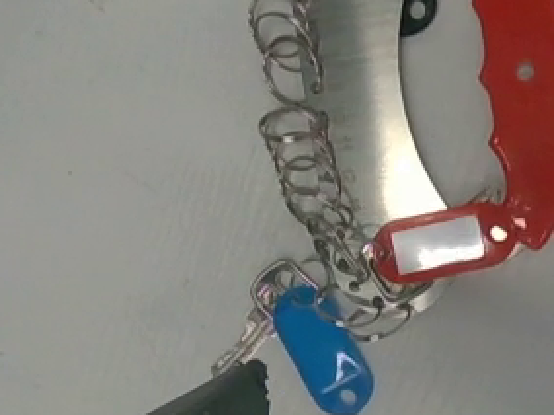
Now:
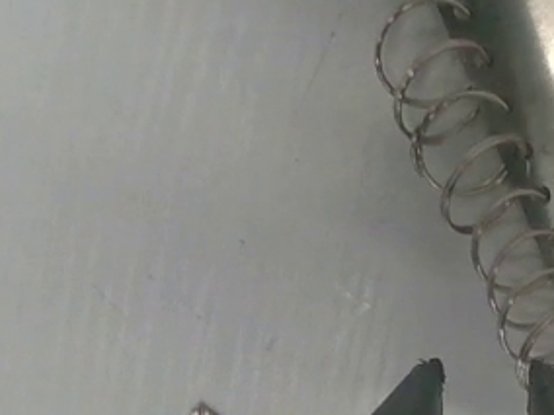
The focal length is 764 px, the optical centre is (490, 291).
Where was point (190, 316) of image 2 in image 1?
out of view
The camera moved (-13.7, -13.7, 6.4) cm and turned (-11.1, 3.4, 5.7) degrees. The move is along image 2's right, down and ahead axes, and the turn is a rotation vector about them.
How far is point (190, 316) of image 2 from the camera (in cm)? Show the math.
Match in image 1: out of view, so can't triangulate
Depth by eye ≈ 17.2 cm
